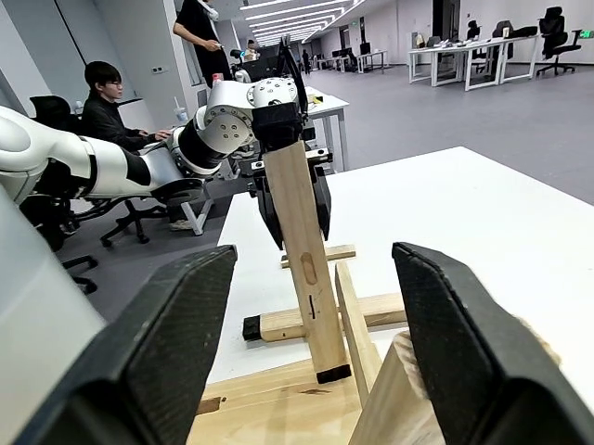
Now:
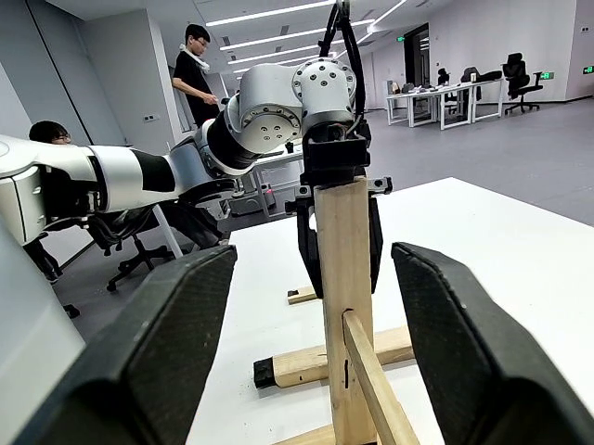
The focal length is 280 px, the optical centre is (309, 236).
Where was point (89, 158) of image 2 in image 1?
moved
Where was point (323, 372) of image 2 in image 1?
[304, 330]
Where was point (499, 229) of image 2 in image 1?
[496, 204]
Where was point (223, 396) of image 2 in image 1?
hidden
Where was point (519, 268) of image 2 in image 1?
[506, 244]
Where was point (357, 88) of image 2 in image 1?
moved
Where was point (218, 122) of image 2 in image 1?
moved
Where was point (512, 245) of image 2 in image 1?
[505, 221]
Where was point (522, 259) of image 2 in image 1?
[511, 235]
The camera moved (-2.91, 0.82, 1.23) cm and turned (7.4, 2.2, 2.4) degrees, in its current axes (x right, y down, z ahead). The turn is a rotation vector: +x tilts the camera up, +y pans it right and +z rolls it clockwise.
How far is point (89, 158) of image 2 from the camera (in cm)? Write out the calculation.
In image 1: it moved, so can't triangulate
Depth by eye: about 25.8 cm
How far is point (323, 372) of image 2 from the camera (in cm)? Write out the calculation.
In image 1: (304, 330)
Lens distortion: small
With the camera's turn undone = (304, 330) rotated by (-7.4, -2.2, -2.4) degrees = (298, 373)
Parallax in x = 298 - 323 = -25 px
Pixels from centre = 298 - 309 = -11 px
Depth = (focal length * move right - pixels from centre * move ahead) / parallax = (280 * (-2.91) - (-11) * 1.23) / (-25) = (-814.8 - (-13.53)) / (-25) = -801.27 / (-25) = 32.1 cm
